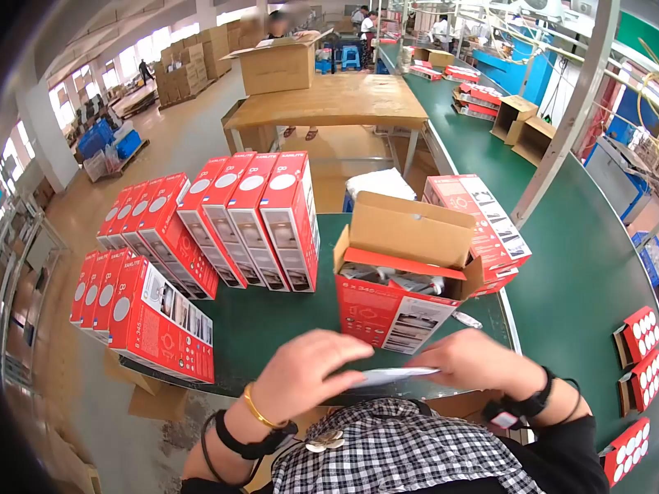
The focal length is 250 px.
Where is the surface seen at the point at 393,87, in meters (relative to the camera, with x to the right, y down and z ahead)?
(0.443, -1.209, 1.589)

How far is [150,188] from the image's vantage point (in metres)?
0.511

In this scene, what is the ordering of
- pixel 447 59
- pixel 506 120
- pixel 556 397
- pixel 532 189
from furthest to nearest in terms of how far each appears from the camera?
1. pixel 447 59
2. pixel 506 120
3. pixel 532 189
4. pixel 556 397

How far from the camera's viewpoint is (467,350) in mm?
235

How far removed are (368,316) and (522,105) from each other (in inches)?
63.30

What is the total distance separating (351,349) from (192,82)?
19.761 ft

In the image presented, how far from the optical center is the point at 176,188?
503 millimetres

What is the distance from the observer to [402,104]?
138.1cm

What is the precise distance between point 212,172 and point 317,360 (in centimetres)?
47.4

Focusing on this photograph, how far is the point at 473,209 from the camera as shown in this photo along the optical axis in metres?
0.583

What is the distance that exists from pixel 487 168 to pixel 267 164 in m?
1.356

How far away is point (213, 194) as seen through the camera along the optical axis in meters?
0.468

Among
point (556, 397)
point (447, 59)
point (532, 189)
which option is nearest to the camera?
point (556, 397)

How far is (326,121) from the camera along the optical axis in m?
1.358

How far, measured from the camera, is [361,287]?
1.168 feet

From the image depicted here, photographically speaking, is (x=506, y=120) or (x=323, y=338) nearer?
(x=323, y=338)

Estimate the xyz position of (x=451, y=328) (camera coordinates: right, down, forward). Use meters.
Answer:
(0.316, 0.217, 0.587)

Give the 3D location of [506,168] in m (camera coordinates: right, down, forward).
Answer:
(1.039, -0.478, 1.185)

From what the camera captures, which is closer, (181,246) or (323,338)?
(323,338)

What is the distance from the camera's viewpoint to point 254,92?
1638 mm

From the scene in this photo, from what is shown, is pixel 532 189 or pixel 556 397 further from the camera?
pixel 532 189

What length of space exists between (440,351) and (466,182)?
0.571 metres

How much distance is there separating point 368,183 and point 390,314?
936 mm
